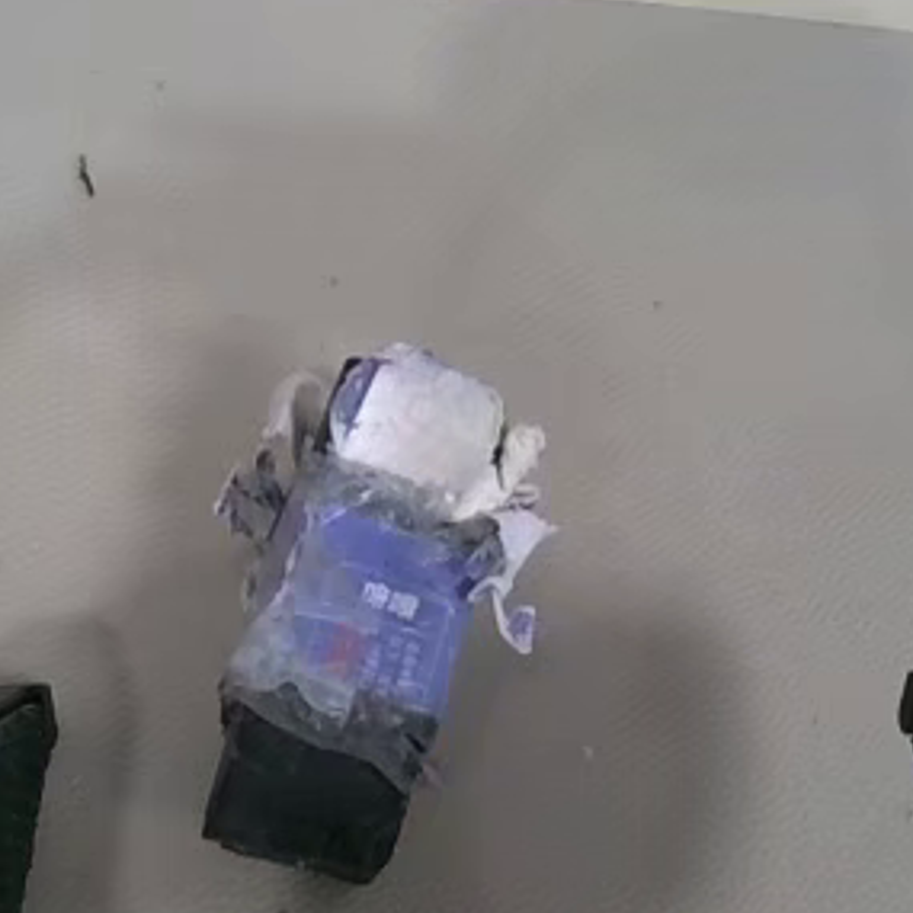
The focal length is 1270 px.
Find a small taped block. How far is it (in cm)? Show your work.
Location: (360, 623)
Edge pixels: (318, 873), (416, 350)
Apparent size = sqrt((416 - 318)**2 + (873 - 350)**2) = 532 px
Real size ~ 4.4 cm
Distance = focal length * real size / apparent size = 1270 * 4.4 / 532 = 10.5 cm
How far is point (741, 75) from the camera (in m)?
0.159
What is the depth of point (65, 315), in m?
0.126
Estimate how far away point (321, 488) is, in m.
0.102
